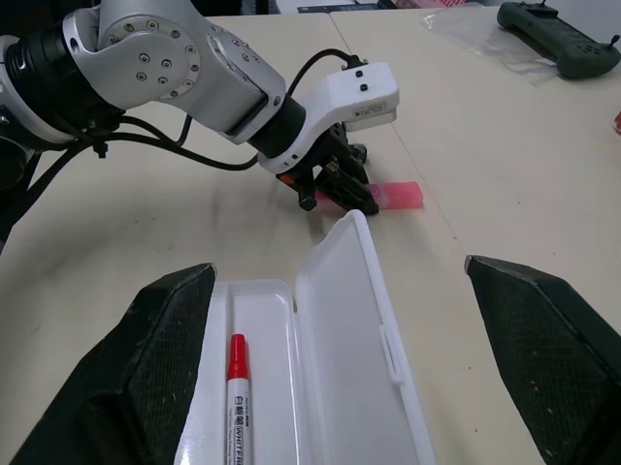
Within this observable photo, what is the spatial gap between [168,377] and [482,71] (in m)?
0.618

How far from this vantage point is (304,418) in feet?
0.769

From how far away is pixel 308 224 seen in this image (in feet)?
1.096

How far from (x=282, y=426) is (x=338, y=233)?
0.123 m

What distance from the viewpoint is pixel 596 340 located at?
6.2cm

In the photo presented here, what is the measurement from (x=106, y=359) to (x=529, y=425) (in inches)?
3.12

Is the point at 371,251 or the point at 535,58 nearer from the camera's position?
the point at 371,251

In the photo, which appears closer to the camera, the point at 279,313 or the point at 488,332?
the point at 488,332

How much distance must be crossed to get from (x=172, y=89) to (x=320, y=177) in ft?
0.438

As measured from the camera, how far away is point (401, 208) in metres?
0.355

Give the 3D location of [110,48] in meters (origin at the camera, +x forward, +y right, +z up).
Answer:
(0.204, -0.105, 0.099)

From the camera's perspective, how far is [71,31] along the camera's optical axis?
206mm

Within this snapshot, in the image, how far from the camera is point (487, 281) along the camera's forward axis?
0.093 m

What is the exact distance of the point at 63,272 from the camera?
11.71 inches

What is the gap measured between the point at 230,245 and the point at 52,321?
13.8cm

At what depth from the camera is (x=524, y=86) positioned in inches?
20.93

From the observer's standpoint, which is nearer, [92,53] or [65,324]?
[92,53]

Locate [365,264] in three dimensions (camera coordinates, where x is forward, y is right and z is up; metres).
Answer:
(0.205, 0.032, -0.017)

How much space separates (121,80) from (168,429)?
210 millimetres

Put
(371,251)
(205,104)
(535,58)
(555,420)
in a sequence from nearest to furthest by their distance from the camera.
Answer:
(555,420), (371,251), (205,104), (535,58)

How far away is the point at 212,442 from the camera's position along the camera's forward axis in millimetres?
222

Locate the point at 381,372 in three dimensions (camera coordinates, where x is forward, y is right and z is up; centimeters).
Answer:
(17.9, 3.6, -6.6)

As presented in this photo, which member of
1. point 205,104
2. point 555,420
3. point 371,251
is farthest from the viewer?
point 205,104
